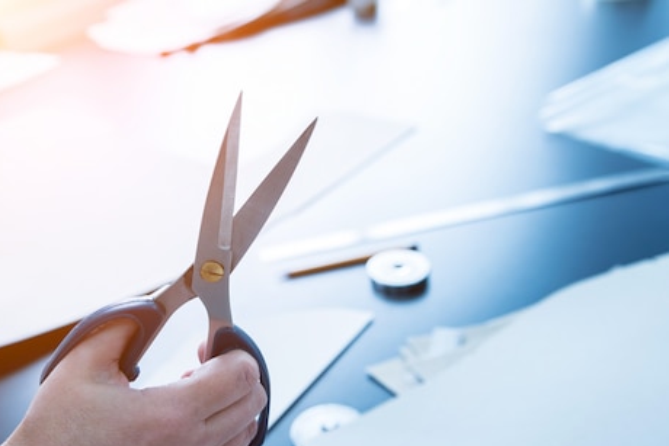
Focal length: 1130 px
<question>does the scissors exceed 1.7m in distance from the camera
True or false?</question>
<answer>false</answer>
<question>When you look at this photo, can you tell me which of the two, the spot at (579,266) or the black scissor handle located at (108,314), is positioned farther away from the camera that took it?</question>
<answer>spot at (579,266)</answer>
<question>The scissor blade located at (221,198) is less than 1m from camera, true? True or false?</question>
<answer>true</answer>
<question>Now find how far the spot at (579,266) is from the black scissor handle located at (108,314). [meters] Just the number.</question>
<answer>0.371</answer>
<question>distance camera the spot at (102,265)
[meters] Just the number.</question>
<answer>0.971</answer>
